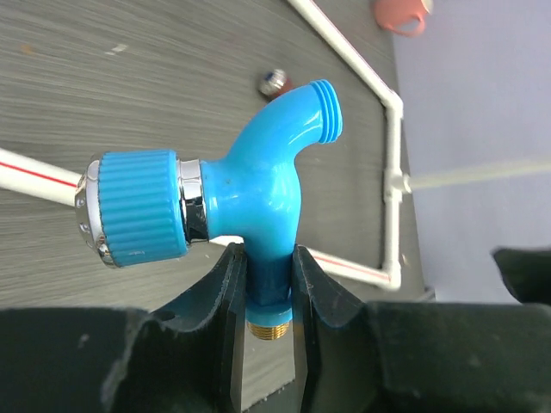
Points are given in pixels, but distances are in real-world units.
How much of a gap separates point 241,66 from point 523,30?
2.101ft

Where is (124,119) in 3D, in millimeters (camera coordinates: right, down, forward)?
(-137, -81, 304)

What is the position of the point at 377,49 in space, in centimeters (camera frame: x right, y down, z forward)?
(22.3, -35.0, 73.9)

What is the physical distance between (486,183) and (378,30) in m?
0.42

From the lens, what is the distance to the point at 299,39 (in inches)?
20.45

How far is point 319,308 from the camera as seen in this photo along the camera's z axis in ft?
0.25

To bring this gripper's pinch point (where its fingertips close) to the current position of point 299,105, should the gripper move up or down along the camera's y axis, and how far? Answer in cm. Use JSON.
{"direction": "up", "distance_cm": 5.0}

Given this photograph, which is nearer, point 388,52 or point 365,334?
point 365,334

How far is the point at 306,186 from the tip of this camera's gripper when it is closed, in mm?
350

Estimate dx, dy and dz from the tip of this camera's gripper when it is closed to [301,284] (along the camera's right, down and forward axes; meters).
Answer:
(0.011, 0.003, -0.053)

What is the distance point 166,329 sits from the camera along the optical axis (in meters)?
0.04

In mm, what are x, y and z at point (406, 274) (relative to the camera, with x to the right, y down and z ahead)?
(279, 142, 720)

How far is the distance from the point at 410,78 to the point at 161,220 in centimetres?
89.2

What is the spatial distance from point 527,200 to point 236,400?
80.9 centimetres

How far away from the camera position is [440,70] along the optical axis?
79.4 cm

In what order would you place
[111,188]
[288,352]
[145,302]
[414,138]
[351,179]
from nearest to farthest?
1. [111,188]
2. [145,302]
3. [288,352]
4. [351,179]
5. [414,138]

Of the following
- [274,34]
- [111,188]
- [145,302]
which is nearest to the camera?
[111,188]

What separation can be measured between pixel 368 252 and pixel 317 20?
39.7 centimetres

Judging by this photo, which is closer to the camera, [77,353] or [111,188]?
[77,353]

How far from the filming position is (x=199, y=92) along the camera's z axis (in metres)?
0.37

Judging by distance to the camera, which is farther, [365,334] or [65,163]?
[65,163]

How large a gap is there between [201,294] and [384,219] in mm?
624

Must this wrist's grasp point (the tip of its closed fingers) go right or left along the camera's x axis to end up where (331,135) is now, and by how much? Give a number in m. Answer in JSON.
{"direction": "right", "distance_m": 0.021}

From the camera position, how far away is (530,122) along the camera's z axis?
68.3 centimetres

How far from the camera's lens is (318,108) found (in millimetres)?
105

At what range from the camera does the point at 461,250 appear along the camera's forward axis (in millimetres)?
773

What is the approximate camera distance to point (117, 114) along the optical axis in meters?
0.30
